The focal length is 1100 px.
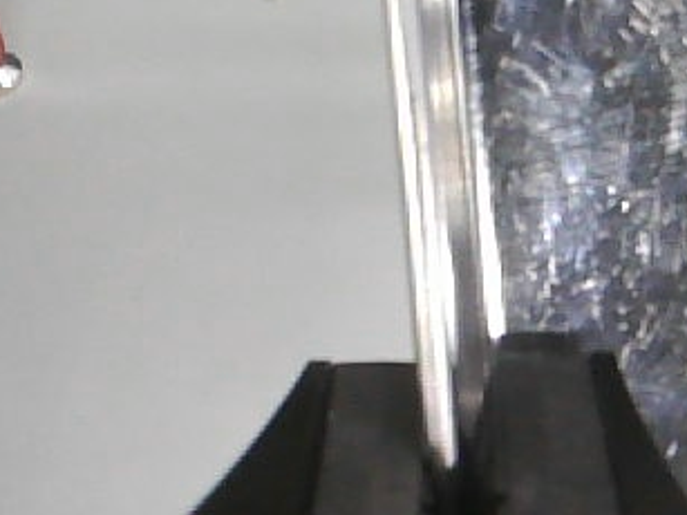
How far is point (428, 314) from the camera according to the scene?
11.6cm

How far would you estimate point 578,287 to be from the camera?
6.65 inches

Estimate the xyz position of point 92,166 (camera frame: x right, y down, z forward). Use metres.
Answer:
(-0.350, -0.129, 1.595)

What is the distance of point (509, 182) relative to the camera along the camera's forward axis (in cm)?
16.7

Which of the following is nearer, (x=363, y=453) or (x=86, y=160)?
(x=363, y=453)

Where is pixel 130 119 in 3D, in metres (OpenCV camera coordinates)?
(-0.314, -0.205, 1.665)

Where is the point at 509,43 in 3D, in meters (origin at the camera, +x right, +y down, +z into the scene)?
(0.025, -0.032, 0.165)

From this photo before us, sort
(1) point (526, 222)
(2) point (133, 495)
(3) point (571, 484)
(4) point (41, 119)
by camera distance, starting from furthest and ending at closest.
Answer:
1. (4) point (41, 119)
2. (2) point (133, 495)
3. (1) point (526, 222)
4. (3) point (571, 484)

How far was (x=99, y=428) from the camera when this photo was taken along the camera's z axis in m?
1.350

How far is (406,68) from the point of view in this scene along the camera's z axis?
133 millimetres

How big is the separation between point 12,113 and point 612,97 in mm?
1591

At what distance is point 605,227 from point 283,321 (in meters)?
1.301

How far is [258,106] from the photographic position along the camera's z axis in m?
1.693

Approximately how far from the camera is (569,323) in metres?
0.169

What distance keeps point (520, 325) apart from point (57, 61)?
166.9cm

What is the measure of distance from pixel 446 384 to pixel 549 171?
0.217 ft

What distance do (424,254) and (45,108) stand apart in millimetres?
1622

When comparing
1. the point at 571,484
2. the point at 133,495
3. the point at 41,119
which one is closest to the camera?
the point at 571,484

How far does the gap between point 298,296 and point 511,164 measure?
130.9cm

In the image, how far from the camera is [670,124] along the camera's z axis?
6.54 inches

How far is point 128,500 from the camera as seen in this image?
51.99 inches

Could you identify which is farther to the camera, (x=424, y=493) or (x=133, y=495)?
(x=133, y=495)

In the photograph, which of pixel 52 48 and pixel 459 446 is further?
pixel 52 48
